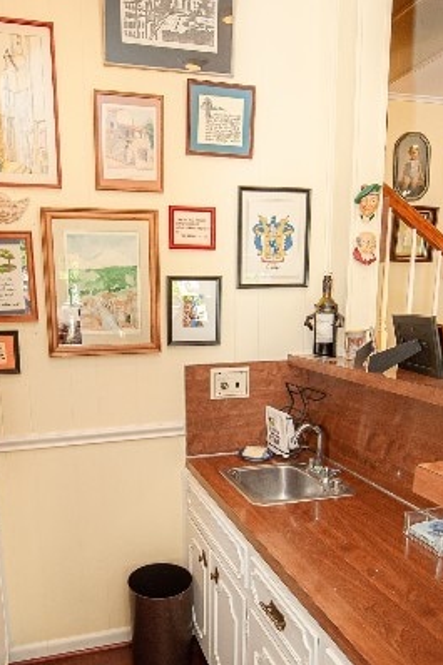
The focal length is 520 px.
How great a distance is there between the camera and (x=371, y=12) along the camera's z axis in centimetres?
210

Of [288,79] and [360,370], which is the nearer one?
[360,370]

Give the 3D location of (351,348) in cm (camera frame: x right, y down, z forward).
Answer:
(50, 8, 208)

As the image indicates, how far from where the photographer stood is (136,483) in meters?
2.13

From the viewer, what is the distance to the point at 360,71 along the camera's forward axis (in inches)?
82.7

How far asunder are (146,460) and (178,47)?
161 cm

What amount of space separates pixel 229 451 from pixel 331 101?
1502 millimetres

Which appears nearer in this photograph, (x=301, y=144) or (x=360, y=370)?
(x=360, y=370)

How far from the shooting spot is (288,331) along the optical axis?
91.3 inches

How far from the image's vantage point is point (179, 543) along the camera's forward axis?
2.23 meters

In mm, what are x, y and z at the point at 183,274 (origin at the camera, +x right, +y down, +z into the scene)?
(-166, -215, 2129)

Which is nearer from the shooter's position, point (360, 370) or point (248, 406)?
point (360, 370)

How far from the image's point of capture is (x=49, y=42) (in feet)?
6.27

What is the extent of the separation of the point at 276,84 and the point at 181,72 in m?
0.39

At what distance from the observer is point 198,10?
209cm

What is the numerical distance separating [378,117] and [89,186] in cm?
112

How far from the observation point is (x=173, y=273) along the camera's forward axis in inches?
83.2

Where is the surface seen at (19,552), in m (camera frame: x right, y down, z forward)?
(-0.84, 0.92, 1.97)

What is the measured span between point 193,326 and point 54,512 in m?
0.97

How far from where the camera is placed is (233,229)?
2.20 m

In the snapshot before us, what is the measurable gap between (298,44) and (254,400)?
4.70ft
